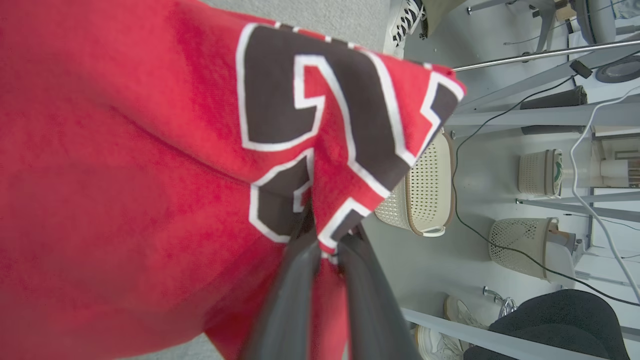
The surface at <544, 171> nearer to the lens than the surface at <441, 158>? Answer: No.
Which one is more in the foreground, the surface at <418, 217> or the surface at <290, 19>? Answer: surface at <290, 19>
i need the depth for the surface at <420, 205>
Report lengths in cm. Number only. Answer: 76.8
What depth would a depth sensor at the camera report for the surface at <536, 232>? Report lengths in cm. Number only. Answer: 124.5
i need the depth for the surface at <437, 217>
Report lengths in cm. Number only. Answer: 76.4
